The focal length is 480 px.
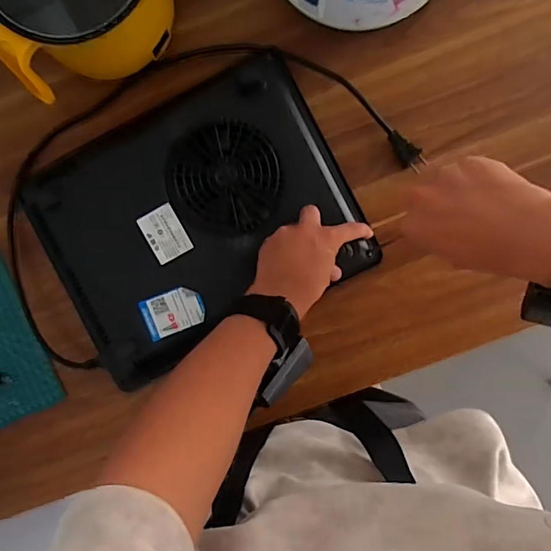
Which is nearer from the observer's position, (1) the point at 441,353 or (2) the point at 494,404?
(1) the point at 441,353

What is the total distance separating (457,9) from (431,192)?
0.338 meters

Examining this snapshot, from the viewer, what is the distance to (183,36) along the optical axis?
0.568m

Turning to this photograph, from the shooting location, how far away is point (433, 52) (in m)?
0.556

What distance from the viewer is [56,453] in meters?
0.598

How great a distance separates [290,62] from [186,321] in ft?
1.041

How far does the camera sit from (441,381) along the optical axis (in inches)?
59.03

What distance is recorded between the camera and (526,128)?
0.564 meters

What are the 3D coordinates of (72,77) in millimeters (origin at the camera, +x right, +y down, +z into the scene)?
(-244, -238, 576)

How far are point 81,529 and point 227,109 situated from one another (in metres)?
0.427

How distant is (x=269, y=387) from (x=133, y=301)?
20.1 centimetres

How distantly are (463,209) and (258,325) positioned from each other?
0.166 metres

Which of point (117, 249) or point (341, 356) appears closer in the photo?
point (117, 249)

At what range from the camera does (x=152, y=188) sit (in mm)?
515

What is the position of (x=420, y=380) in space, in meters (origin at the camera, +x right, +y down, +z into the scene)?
(0.463, 0.336, 1.529)

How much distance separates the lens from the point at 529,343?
1319 millimetres

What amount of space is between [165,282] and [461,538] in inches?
14.25

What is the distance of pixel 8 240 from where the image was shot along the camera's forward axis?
559mm

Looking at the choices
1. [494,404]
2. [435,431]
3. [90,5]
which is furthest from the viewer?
[494,404]

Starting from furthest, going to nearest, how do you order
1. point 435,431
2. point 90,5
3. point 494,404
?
1. point 494,404
2. point 90,5
3. point 435,431

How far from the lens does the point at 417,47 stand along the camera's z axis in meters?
0.558

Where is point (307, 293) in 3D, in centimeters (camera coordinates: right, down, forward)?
(2.9, 1.7, 43.3)

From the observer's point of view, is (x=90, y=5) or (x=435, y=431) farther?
(x=90, y=5)
